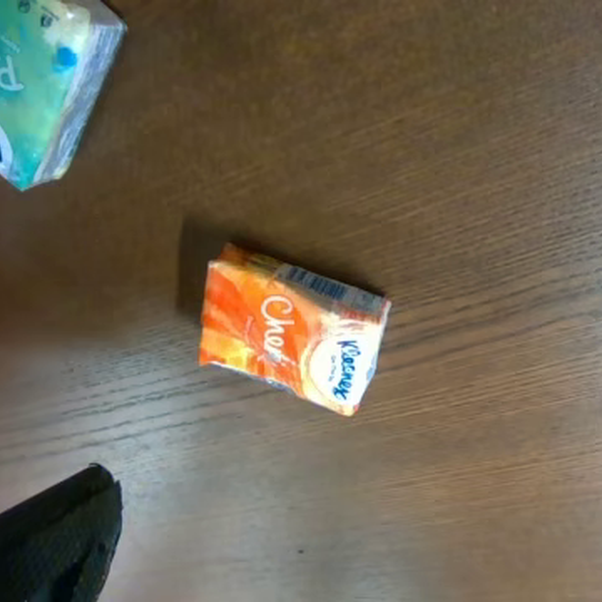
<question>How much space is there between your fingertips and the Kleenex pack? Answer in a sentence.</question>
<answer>I'd put it at 7.4 in.</answer>
